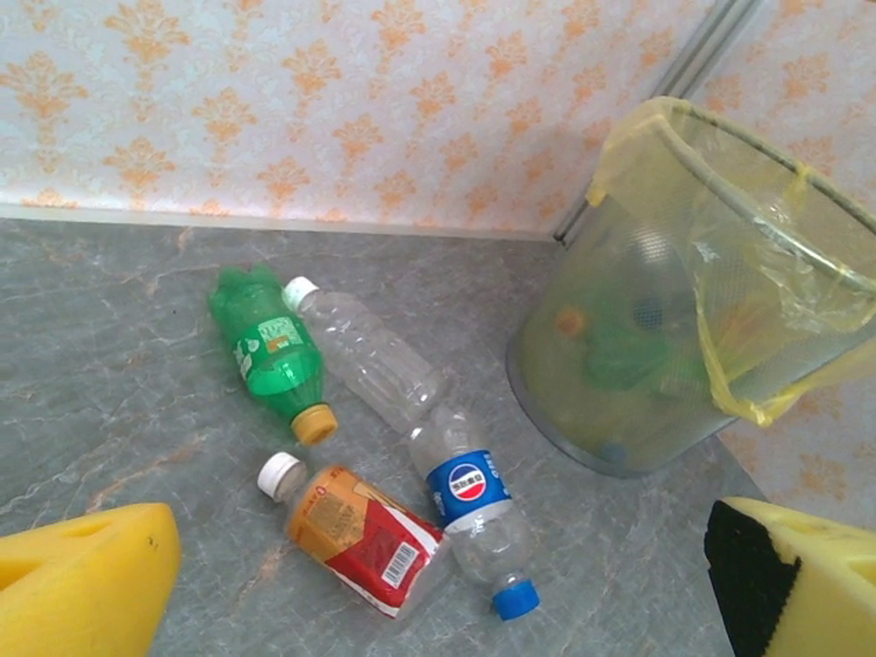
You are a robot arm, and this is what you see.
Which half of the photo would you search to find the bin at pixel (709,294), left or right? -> Right.
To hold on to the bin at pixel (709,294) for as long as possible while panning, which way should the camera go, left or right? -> Right.
